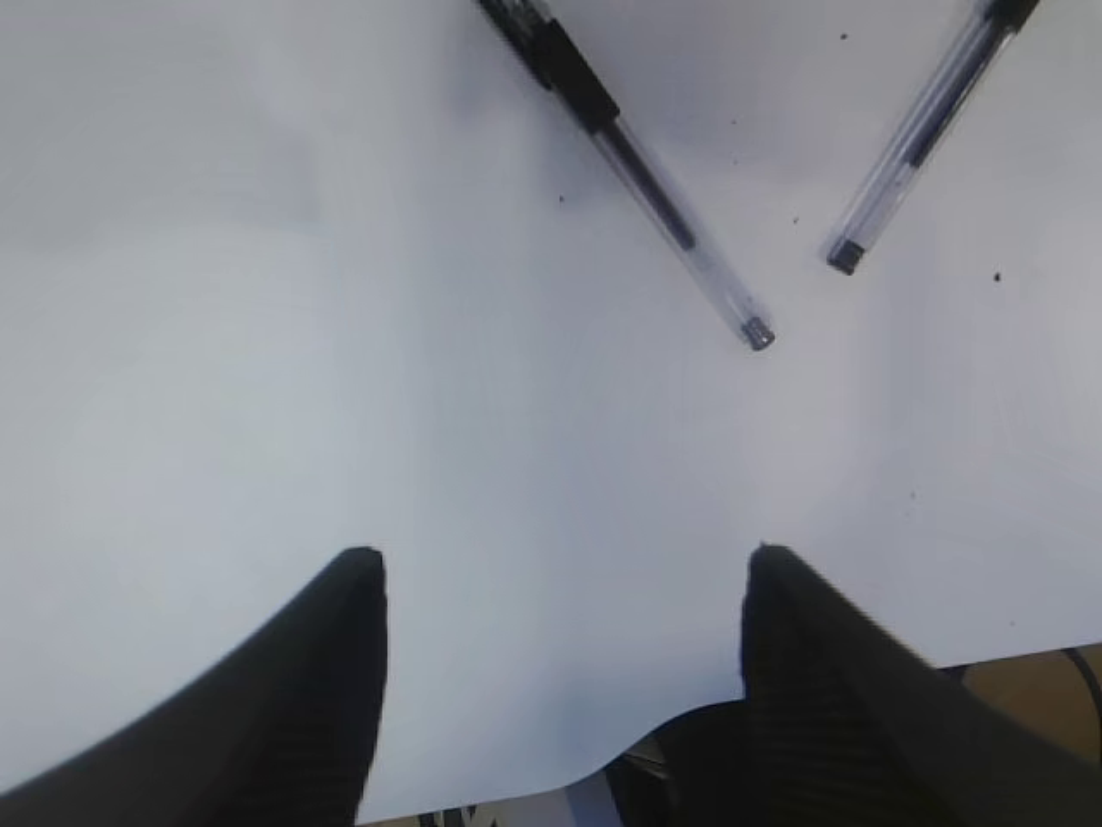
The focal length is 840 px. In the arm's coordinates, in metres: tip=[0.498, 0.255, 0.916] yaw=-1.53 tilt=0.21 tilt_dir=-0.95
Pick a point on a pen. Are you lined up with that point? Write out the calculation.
Pen: at (932, 112)
Where the gripper would land: (478, 376)
Offset right in the image ≈ 0.136 m
Offset up in the image ≈ 0.078 m
Image right, in the arm's axes = (cos(yaw), sin(yaw)) = (cos(-1.53), sin(-1.53)) = (0.041, -0.999)
Image up, in the arm's axes = (-sin(yaw), cos(yaw)) = (0.999, 0.041)
Move = offset right × image right + offset up × image up = 0.136 × (0.041, -0.999) + 0.078 × (0.999, 0.041) = (0.083, -0.133) m
Target = tip + move = (0.498, 0.255) + (0.083, -0.133) = (0.581, 0.122) m
Length of the move = √(0.083² + (-0.133)²) = 0.157 m
Lined up (within 0.02 m)? 0.157 ≥ 0.02, so no
